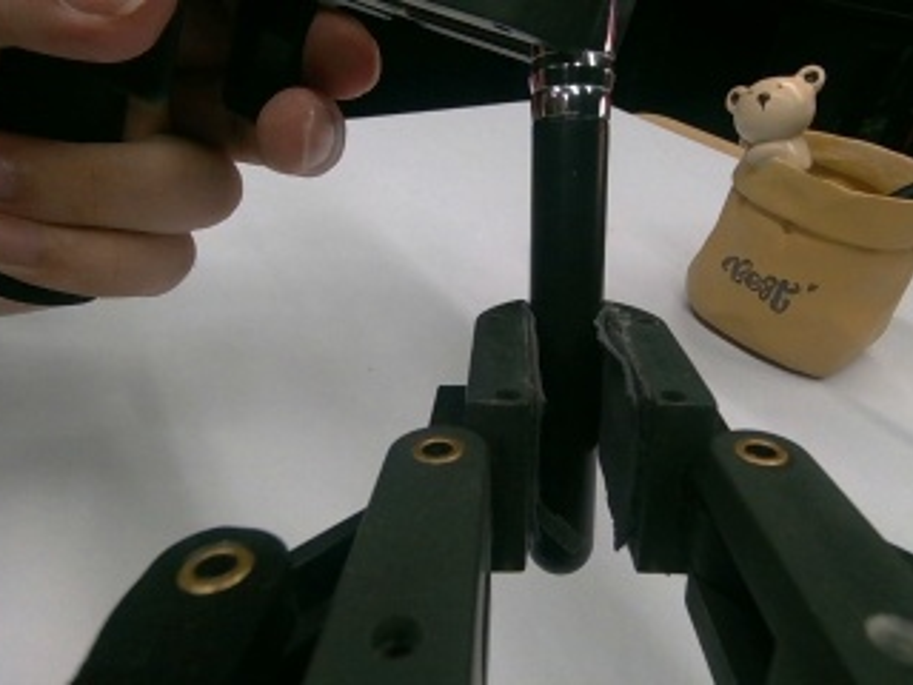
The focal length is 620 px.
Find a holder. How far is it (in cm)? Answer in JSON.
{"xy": [825, 258], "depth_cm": 22.3}
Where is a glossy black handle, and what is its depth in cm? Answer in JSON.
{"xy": [569, 312], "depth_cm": 8.7}
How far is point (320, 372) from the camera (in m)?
0.222
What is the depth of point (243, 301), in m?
0.253
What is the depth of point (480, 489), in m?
0.061
